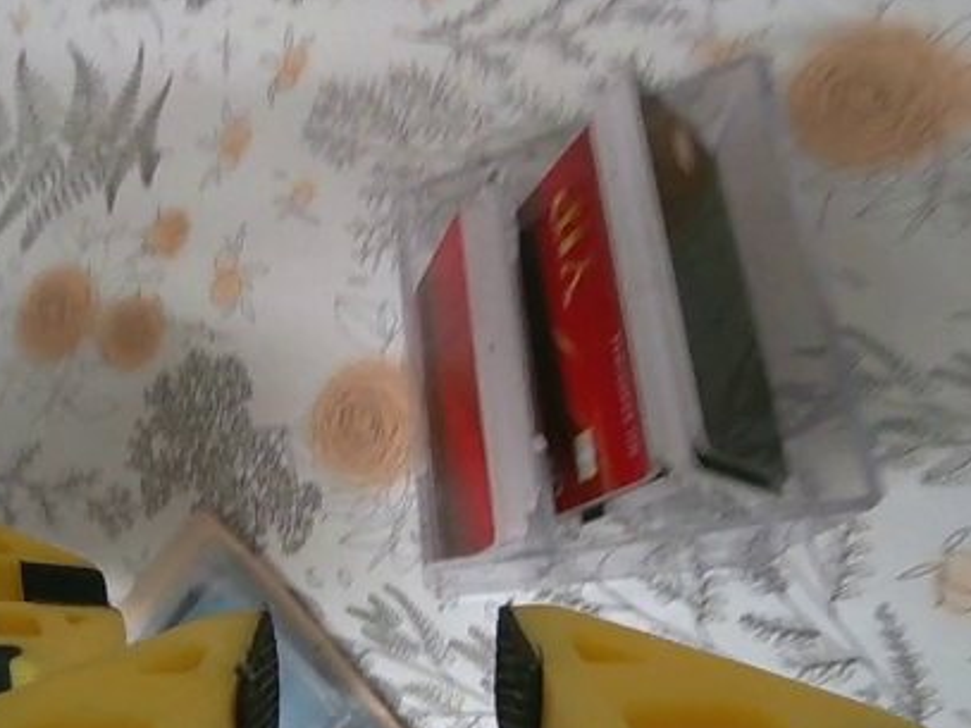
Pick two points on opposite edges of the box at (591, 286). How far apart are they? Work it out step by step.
Real span ≈ 11.4 cm
Edge pixels: (552, 132), (659, 551)
Apparent span = √((659 - 552)² + (551 - 132)²) = 432 px
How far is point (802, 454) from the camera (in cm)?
22.6
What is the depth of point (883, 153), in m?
0.253
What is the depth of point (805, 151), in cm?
26.2
